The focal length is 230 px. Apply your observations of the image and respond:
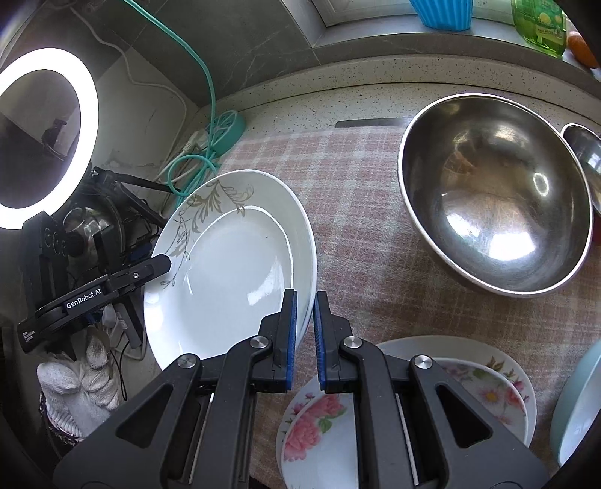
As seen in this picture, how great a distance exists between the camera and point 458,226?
12.6cm

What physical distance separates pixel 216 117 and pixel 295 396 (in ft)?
1.761

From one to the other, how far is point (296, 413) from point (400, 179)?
0.176m

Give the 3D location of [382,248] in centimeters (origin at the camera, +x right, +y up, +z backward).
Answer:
(6.7, -0.9, -18.3)

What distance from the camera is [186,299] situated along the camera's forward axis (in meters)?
0.194

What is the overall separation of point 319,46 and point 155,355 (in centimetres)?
45.8

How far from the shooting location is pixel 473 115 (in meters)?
0.118

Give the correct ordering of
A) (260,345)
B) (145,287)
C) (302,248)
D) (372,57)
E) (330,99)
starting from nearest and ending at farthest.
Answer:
(260,345), (302,248), (145,287), (372,57), (330,99)

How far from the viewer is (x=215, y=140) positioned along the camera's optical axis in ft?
1.324

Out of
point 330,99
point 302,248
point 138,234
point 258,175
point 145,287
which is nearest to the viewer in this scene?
point 302,248

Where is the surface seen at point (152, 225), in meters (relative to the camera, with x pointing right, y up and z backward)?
(-0.335, 0.028, -0.444)

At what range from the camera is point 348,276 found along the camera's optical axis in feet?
0.616

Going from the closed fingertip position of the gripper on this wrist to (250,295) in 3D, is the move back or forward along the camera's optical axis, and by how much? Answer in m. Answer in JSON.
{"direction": "forward", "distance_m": 0.036}

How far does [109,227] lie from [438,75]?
564 millimetres

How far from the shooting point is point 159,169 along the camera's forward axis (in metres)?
0.451

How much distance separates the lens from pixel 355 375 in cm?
6.6

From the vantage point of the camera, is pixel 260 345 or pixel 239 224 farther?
pixel 239 224

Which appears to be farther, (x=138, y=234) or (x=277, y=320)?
(x=138, y=234)

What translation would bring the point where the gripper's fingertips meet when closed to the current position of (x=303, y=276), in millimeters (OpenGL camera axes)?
(0, 14, -4)

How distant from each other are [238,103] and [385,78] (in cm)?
32.2

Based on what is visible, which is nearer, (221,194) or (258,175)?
(258,175)

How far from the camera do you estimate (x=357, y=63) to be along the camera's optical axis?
279 millimetres

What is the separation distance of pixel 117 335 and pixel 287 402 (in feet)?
1.549

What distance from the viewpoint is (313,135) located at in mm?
277

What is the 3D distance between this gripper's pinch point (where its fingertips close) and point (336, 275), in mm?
70

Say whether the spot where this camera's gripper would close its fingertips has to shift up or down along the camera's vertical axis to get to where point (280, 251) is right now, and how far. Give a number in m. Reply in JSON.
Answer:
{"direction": "up", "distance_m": 0.027}

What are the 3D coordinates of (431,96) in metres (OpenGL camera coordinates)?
(0.188, 0.204, -0.250)
